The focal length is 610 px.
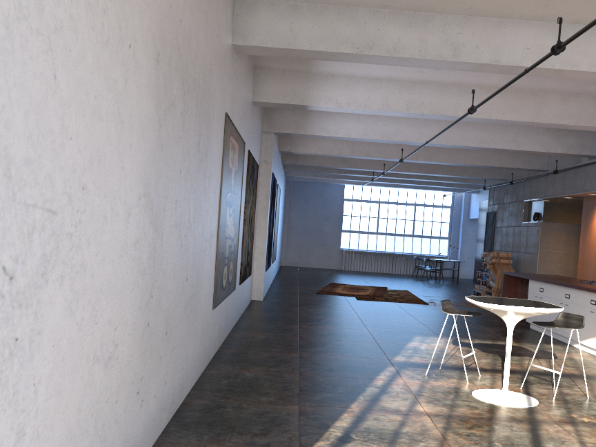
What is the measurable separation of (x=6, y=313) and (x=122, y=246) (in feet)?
3.92

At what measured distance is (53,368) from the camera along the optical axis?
7.37 feet

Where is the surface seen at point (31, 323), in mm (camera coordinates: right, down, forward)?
(-886, 334, 2036)

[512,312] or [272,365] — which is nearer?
[512,312]

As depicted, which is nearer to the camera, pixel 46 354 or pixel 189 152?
pixel 46 354

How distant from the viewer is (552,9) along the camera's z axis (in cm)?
641

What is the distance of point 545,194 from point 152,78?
43.6ft

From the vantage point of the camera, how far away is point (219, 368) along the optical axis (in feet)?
20.8

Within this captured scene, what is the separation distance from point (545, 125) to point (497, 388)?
207 inches

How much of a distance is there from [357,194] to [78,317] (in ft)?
77.4

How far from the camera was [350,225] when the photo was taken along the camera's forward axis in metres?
25.8

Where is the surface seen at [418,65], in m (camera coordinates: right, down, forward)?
(1.37, -1.80, 7.03)

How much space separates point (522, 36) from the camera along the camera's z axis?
676 centimetres

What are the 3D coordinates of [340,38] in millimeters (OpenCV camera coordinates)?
(463, -2019, 6768)

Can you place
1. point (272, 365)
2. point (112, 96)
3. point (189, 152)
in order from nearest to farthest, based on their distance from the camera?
point (112, 96) → point (189, 152) → point (272, 365)

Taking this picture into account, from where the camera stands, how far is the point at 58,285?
226 centimetres

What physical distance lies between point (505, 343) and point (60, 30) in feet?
27.8

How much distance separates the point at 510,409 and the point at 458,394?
57 centimetres

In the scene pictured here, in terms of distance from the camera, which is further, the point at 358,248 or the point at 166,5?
the point at 358,248

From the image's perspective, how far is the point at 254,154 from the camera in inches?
429

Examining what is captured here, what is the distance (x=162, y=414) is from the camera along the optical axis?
14.0 feet

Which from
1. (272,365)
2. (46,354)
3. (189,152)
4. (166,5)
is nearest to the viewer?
(46,354)

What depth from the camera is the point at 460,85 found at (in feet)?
31.8
